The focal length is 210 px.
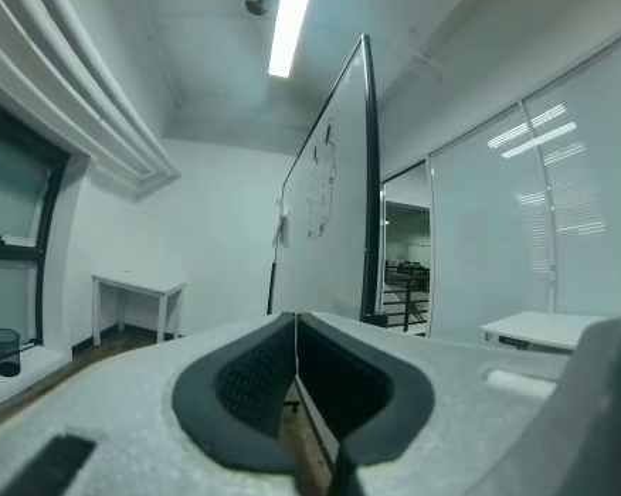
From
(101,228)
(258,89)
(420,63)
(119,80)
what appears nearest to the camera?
(119,80)

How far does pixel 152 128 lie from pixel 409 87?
3.43 metres

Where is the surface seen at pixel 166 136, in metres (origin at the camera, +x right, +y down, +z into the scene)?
(-1.949, -1.449, 2.273)

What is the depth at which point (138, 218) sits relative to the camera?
218.2 cm

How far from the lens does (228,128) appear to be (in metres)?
2.53

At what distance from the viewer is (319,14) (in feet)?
4.35

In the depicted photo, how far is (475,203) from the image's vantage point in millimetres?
1603

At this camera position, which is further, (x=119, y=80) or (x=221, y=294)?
(x=221, y=294)

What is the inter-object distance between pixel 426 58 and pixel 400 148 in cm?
120.3

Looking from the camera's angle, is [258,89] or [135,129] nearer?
[135,129]

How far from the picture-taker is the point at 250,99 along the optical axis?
2602 millimetres

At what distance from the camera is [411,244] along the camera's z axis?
10.377ft

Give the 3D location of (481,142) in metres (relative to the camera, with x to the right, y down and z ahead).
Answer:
(1.539, -0.866, 1.484)

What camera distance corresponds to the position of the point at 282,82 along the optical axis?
230.5cm

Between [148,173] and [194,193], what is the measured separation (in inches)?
28.02

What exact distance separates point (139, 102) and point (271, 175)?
179.3cm

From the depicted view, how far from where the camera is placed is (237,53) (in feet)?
5.72

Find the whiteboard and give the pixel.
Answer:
[331, 204]
